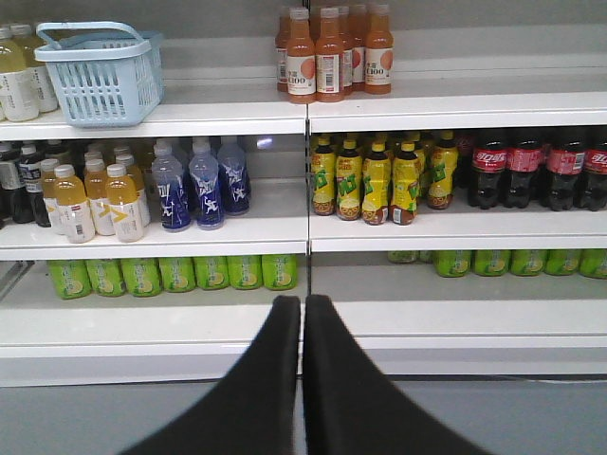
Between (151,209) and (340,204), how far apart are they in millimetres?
505

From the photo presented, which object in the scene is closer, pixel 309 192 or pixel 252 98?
pixel 252 98

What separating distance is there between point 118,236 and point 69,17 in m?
0.60

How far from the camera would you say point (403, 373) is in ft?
4.09

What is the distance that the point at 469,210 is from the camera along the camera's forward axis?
1214 millimetres

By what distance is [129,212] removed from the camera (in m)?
1.10

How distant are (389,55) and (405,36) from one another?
0.578ft

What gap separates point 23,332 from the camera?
4.055ft

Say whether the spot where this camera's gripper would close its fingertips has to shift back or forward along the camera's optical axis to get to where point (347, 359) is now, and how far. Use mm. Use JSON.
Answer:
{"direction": "back", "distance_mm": 35}

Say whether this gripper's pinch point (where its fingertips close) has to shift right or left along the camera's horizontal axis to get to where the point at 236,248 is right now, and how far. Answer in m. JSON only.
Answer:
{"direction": "left", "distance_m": 0.158}

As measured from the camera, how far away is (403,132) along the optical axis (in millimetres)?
1120

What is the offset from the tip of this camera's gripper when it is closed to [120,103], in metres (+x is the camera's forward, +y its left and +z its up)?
(0.813, 0.359, 0.247)

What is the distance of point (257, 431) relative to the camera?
0.06 meters

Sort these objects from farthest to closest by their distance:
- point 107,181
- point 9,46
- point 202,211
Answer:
point 202,211 > point 107,181 > point 9,46

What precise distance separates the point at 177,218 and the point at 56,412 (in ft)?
1.91

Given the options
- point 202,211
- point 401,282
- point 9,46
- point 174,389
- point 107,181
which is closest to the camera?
point 9,46

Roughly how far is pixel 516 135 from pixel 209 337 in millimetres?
920

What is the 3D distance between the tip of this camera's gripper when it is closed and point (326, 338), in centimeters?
2.8

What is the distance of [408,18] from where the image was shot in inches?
48.01

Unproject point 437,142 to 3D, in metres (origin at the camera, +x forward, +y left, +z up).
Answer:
(1.167, -0.335, 0.175)

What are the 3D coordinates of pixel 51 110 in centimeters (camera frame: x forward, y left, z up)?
(107.3, 56.9, 23.4)

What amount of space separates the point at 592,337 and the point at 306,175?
85.9cm

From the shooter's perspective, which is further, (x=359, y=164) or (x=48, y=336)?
(x=48, y=336)

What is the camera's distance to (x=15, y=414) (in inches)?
46.70

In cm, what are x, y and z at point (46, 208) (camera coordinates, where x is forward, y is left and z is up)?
(113.9, 61.6, 1.2)

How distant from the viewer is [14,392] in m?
1.25

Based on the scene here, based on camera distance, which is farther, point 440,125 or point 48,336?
point 48,336
